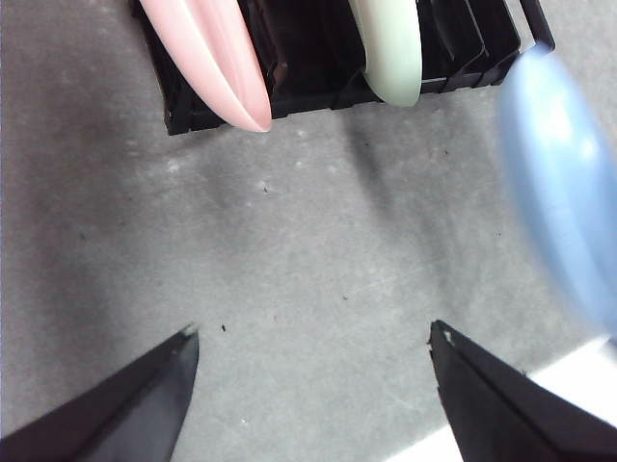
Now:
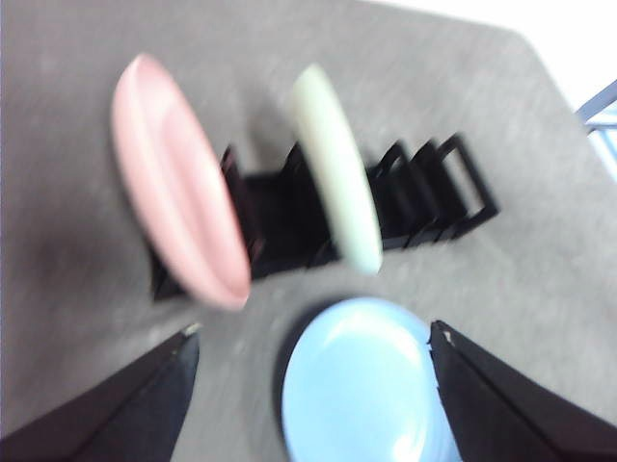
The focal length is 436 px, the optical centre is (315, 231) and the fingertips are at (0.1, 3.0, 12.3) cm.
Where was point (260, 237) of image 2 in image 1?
[281, 60]
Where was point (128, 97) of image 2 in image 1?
out of view
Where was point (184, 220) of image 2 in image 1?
[197, 21]
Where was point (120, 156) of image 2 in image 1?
out of view
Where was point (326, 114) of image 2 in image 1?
out of view
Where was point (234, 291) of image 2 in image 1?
[254, 115]
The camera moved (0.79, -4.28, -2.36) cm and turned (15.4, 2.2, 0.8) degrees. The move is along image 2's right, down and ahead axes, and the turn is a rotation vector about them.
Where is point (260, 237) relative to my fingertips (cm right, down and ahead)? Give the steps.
Same point in image 1: (281, 60)
Lens distortion: small
With the camera's turn undone = (281, 60) rotated by (-15.4, -2.2, -0.8) degrees = (265, 185)
Disparity in y = 185 - 237 = -52 px
Pixels from centre = 185 - 231 = -46 px
Depth = (focal length · move down - pixels from centre · move ahead) / disparity = (436 · (-4.28) - (-46) · (-2.36)) / (-52) = (-1866.08 - 108.56) / (-52) = -1974.64 / (-52) = 38.0 cm
Right of the camera = (x - centre x) · depth / focal length = (260 - 315) · 38.0 / 436 = -4.8 cm
Down from the camera = (y - centre y) · depth / focal length = (237 - 231) · 38.0 / 436 = 0.5 cm
Offset = (right, down, depth) - fingertips = (-4.8, 0.5, 38.0) - (0.1, 3.0, 12.3) = (-4.9, -2.5, 25.7) cm
Would the fingertips close on that exact spot? no
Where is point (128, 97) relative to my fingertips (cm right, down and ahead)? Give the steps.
Same point in image 1: out of view, so can't triangulate
Depth by eye ≈ 27.4 cm
Right of the camera = (x - centre x) · depth / focal length = (128 - 315) · 27.4 / 436 = -11.8 cm
Down from the camera = (y - centre y) · depth / focal length = (97 - 231) · 27.4 / 436 = -8.4 cm
Offset = (right, down, depth) - fingertips = (-11.8, -8.4, 27.4) - (0.1, 3.0, 12.3) = (-11.9, -11.4, 15.1) cm
Would the fingertips close on that exact spot? no
